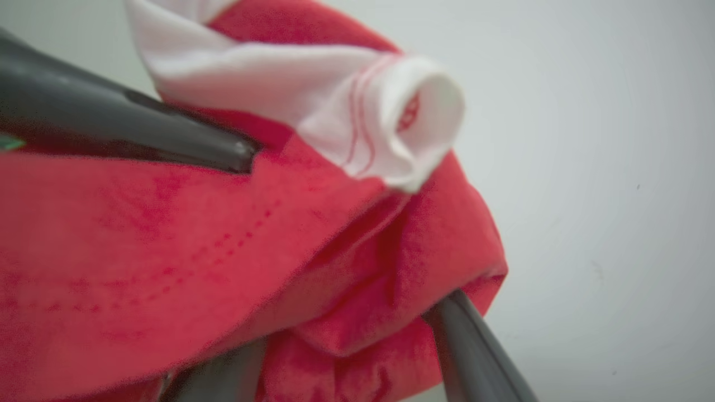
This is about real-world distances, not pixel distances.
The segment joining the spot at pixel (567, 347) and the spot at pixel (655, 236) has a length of 10.7 inches.
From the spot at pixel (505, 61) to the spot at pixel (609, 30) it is 6.2 inches.
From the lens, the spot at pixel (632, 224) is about 17.6 inches away.
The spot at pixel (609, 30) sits 16.1 inches from the camera.
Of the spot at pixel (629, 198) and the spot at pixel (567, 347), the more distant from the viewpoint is the spot at pixel (567, 347).
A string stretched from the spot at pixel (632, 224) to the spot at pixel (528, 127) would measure 9.7 inches.
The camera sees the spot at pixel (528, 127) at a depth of 19.7 inches.
